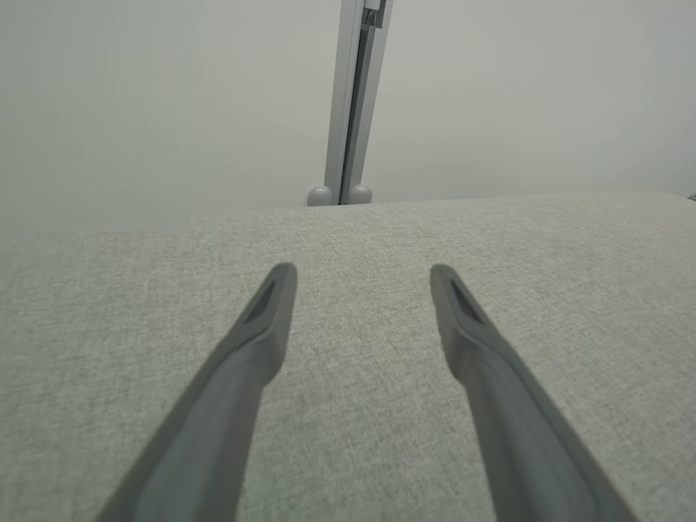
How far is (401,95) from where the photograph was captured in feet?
1.700

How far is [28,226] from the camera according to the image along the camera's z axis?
1.522 ft

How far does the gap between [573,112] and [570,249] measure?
536mm

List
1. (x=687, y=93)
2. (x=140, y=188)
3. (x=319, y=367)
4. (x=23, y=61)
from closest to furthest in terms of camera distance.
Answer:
1. (x=319, y=367)
2. (x=23, y=61)
3. (x=140, y=188)
4. (x=687, y=93)

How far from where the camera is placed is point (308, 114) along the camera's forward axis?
0.494 meters

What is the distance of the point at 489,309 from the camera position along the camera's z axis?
0.589ft

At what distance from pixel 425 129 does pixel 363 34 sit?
171mm

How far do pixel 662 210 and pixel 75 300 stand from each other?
0.495 m

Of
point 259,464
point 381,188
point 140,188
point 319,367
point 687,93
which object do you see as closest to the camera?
point 259,464

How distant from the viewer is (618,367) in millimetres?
155

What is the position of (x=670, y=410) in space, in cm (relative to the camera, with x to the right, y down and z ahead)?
(13.6, 6.3, 13.8)

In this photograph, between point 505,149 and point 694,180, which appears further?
point 694,180

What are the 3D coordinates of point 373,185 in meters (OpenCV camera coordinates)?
(0.044, -0.130, 0.603)

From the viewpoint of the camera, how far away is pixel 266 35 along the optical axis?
1.382 feet

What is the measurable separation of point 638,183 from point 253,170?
88.4cm

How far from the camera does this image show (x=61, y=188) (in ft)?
1.478

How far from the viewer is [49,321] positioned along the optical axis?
15.2 cm

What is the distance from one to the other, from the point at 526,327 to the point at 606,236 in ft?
0.540

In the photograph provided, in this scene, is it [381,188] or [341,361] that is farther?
[381,188]

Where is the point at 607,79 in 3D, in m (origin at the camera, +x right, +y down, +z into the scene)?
(0.479, -0.337, 0.605)

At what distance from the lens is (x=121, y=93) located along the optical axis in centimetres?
41.1

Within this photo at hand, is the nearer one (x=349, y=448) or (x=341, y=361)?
(x=349, y=448)

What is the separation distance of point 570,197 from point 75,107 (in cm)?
54.6
